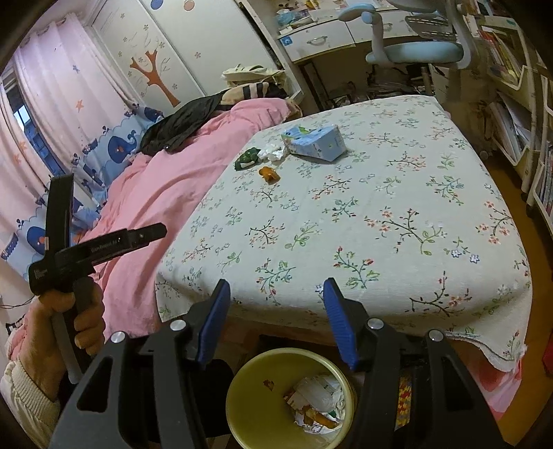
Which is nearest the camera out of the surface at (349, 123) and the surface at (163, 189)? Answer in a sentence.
When the surface at (349, 123) and the surface at (163, 189) are compared by distance to the camera, the closer is the surface at (349, 123).

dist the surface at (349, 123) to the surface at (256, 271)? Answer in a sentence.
From the surface at (349, 123) to the surface at (256, 271) it is 36.1 centimetres.

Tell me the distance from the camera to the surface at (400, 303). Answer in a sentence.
Relative to the camera, the surface at (400, 303) sits at a depth of 13.8 centimetres.

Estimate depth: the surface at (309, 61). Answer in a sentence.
From the lens, the surface at (309, 61) is about 124.7 centimetres away.

